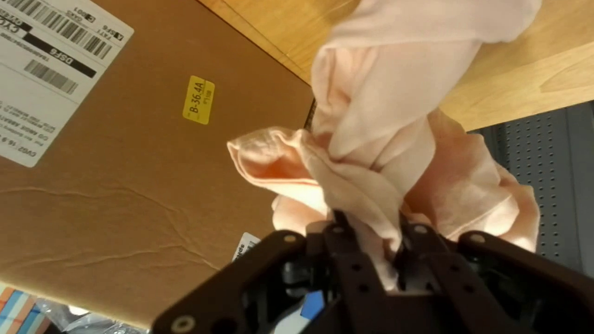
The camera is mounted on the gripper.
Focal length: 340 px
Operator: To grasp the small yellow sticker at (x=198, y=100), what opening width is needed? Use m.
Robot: About 0.028 meters.
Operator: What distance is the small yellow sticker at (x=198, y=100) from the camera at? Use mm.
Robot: About 342 millimeters.
